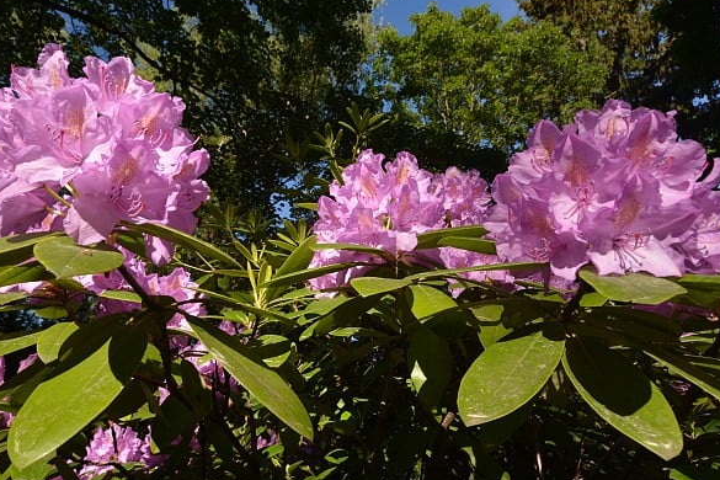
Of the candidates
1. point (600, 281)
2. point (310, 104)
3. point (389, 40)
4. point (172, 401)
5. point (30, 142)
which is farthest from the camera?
point (389, 40)

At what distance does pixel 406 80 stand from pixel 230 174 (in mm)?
12299

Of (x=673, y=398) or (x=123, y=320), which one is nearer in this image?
(x=123, y=320)

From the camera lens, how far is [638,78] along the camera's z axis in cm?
1892

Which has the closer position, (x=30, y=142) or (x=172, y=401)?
(x=30, y=142)

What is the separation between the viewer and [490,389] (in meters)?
0.63

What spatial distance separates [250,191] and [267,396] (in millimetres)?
5563

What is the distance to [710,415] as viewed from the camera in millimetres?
1121

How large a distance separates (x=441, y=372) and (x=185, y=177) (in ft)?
1.92

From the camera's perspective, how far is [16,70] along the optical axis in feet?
3.06

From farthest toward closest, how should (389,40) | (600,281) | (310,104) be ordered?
1. (389,40)
2. (310,104)
3. (600,281)

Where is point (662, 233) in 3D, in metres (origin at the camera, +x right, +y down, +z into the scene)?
(0.46, -0.01, 0.78)

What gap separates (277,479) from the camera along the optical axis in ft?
4.58

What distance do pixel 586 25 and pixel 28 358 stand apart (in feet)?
67.9

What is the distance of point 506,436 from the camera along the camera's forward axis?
75cm

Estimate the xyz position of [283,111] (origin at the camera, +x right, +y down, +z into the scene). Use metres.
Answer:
(-1.15, -1.93, 7.62)

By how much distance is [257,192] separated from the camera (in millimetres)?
5807

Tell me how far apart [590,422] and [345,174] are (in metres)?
1.02

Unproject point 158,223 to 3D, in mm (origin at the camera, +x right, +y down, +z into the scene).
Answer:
(-341, -28, 843)

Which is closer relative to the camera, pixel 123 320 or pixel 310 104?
pixel 123 320

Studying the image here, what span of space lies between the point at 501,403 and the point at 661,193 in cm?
48

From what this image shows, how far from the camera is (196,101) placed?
23.7 ft

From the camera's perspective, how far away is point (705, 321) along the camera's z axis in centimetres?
97
